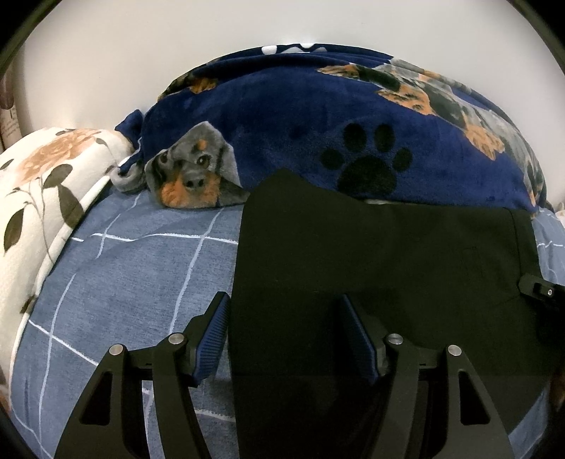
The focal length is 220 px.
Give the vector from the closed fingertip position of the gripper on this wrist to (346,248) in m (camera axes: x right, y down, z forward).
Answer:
(0.042, -0.028, 0.009)

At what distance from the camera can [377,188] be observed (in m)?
0.180

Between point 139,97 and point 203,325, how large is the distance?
0.425 metres

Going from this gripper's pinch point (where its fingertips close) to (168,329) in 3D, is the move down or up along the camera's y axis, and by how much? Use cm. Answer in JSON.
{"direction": "down", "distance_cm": 2.7}

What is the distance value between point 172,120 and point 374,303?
0.294 meters

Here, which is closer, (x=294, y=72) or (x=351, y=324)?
(x=351, y=324)

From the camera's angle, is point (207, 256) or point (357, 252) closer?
point (357, 252)

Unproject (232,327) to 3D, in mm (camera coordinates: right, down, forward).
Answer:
(-27, 48, 108)

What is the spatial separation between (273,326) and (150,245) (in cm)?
13.8

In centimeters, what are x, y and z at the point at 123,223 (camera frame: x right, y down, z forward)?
(-17.5, -1.7, 19.1)

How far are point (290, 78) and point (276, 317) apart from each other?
8.39 inches

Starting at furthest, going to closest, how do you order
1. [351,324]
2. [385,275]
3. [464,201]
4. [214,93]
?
[214,93] > [464,201] > [385,275] > [351,324]

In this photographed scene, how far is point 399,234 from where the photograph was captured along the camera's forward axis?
14.9cm

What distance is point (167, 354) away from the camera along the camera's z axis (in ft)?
0.201

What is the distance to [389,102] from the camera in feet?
0.511

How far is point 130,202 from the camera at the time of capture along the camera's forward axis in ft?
0.717

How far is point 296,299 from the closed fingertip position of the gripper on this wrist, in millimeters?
15

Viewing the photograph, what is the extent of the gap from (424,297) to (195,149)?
0.721 ft

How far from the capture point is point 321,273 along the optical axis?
128 mm

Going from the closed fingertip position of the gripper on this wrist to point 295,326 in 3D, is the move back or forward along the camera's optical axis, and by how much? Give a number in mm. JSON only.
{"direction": "back", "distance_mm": 21}

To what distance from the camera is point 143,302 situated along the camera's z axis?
0.443ft

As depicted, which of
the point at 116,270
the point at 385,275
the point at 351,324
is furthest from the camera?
the point at 116,270

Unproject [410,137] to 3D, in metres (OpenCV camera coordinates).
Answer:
(0.113, -0.090, 0.154)

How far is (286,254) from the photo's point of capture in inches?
5.26

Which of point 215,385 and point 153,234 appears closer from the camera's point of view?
point 215,385

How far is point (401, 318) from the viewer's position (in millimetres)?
111
